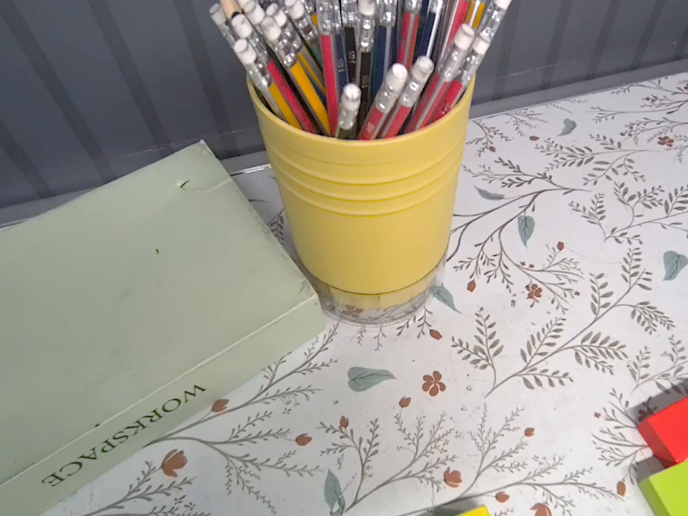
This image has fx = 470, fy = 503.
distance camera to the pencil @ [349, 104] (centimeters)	19.1
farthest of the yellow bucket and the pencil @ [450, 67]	yellow bucket
